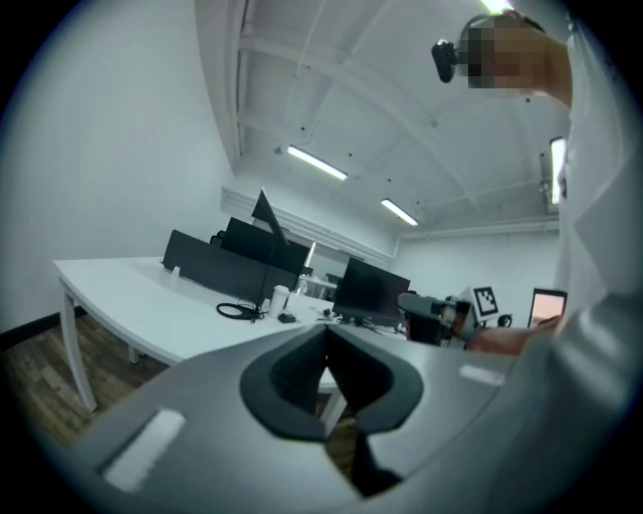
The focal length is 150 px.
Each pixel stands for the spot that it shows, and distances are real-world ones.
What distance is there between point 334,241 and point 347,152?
2.25 m

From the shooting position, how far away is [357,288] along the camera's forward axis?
0.96 metres

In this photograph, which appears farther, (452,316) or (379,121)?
(379,121)

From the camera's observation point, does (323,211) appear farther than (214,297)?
Yes

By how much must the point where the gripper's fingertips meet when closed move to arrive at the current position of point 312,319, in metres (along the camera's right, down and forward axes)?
(-0.075, 0.381, 0.843)

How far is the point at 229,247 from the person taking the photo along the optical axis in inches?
37.28

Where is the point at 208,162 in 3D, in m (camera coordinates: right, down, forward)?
(-1.745, -1.407, 1.767)

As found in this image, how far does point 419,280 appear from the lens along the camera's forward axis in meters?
3.71

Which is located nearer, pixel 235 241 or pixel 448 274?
pixel 235 241

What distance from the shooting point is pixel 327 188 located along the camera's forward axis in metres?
3.98

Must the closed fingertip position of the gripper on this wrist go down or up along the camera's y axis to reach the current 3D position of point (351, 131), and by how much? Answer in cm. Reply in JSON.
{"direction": "up", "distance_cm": 222.1}

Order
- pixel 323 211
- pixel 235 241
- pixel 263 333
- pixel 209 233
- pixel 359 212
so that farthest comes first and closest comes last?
pixel 359 212 > pixel 323 211 > pixel 209 233 > pixel 235 241 > pixel 263 333

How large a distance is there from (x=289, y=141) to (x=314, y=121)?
0.83 metres

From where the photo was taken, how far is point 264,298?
88.9cm

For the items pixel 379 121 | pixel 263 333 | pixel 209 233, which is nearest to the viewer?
pixel 263 333

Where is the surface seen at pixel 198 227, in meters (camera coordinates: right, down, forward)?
(-2.268, -0.489, 2.280)

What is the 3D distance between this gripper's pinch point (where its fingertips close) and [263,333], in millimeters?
599

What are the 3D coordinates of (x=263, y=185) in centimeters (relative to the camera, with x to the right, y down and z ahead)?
(-144.3, -168.3, 336.0)

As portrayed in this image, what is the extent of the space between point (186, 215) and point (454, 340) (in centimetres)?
286.6

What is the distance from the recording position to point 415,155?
7.233ft

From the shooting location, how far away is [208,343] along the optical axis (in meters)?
0.36

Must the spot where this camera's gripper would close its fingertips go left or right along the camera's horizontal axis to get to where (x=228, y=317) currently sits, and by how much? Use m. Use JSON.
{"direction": "left", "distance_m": 0.419}

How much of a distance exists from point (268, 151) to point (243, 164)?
2.312 ft

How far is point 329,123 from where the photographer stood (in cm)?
217.6

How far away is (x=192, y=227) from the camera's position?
206.1cm

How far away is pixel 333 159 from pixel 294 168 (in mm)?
1069

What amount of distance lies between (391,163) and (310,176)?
1995mm
